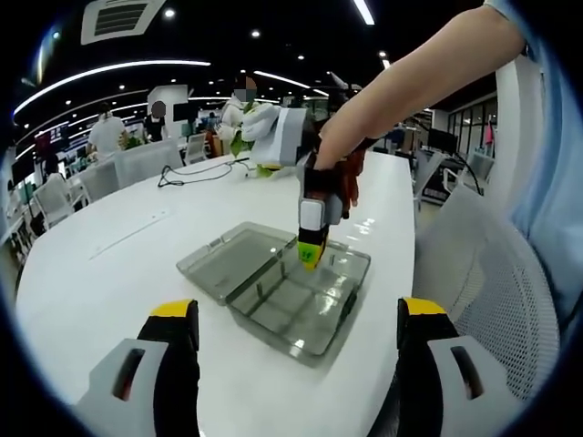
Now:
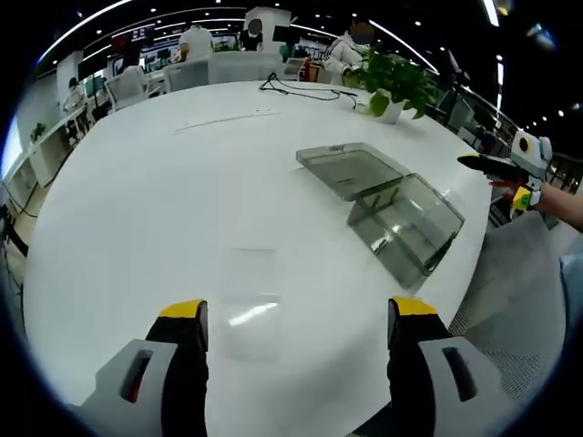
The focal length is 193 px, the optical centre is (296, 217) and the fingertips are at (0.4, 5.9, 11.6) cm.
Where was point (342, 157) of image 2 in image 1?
[223, 250]
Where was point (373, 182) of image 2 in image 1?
[248, 273]
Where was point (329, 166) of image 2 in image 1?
[207, 268]
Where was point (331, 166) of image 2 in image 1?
[209, 267]
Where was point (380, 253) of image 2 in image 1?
[281, 339]
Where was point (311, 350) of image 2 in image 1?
out of view
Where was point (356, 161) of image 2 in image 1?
[238, 248]
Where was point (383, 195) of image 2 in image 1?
[265, 279]
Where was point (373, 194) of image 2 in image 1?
[251, 285]
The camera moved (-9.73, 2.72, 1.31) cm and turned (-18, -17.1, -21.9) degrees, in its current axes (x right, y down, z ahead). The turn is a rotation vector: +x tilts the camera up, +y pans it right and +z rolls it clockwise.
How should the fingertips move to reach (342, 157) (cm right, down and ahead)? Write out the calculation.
Same point in image 1: (223, 250)
Lens distortion: too large to triangulate
Depth ≈ 29.2 cm
Right of the camera ≈ 7.5 cm
Down from the camera ≈ -9.5 cm
From the fingertips = (right, down, depth) - fingertips = (7.5, -9.5, 29.2) - (0.4, 5.9, 11.6) = (7.1, -15.4, 17.6) cm
Between the fingers? no
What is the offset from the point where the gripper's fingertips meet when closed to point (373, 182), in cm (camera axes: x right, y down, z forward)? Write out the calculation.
Same point in image 1: (248, 273)
Lens distortion: too large to triangulate
Depth ≈ 25.1 cm
Right of the camera ≈ 10.9 cm
Down from the camera ≈ -4.9 cm
From the fingertips = (right, down, depth) - fingertips = (10.9, -4.9, 25.1) - (0.4, 5.9, 11.6) = (10.5, -10.8, 13.5) cm
Between the fingers? no
